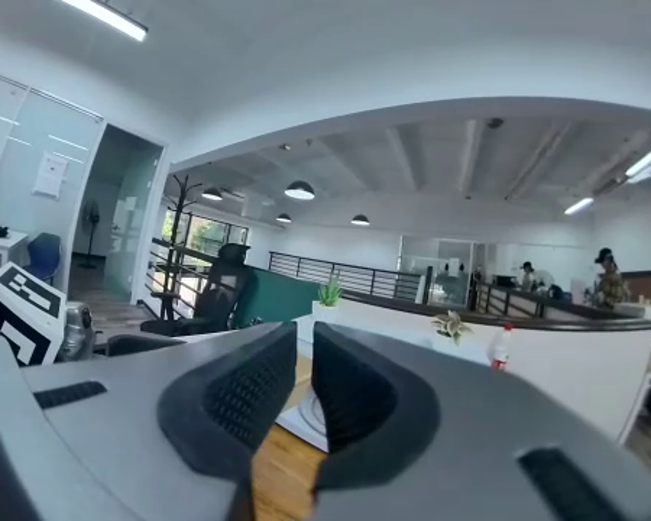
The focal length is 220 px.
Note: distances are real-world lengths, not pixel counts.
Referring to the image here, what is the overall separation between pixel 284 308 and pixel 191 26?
3473mm

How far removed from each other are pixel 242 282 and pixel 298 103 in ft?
4.92

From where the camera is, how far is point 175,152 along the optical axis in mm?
2522

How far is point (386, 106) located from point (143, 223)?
3.16 meters

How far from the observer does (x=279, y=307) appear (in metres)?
1.39

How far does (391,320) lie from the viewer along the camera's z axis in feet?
3.25

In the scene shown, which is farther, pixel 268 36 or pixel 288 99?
pixel 268 36

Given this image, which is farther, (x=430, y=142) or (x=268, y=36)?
(x=430, y=142)

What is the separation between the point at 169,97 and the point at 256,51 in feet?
4.99

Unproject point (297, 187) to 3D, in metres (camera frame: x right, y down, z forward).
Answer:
(-0.451, -1.182, 3.384)

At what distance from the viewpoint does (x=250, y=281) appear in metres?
1.52

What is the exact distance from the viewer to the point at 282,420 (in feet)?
1.49

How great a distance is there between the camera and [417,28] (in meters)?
1.03

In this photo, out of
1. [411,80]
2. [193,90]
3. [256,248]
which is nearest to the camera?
[411,80]

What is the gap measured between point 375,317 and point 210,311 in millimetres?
1236

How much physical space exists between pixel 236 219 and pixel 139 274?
3.14m

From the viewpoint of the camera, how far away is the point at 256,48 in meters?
1.90

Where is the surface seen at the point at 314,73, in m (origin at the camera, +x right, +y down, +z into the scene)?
(-0.059, -1.585, 1.447)

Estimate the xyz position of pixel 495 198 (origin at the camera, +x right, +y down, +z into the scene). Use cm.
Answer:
(452.4, -142.4, 492.1)

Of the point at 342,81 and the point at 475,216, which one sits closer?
the point at 342,81

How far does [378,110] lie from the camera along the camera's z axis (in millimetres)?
1184

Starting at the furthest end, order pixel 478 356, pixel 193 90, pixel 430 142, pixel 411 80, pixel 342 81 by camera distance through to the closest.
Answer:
pixel 430 142, pixel 193 90, pixel 342 81, pixel 411 80, pixel 478 356

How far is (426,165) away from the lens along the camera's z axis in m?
4.63
